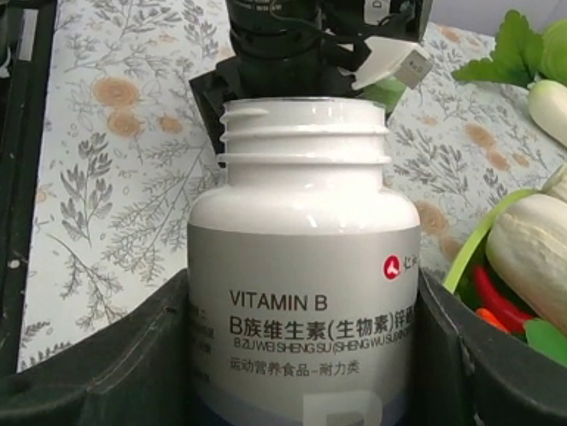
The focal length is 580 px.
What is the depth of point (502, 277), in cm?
41.5
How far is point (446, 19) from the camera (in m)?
0.900
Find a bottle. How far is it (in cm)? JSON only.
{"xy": [302, 261], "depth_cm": 10.4}
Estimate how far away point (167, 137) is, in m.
0.490
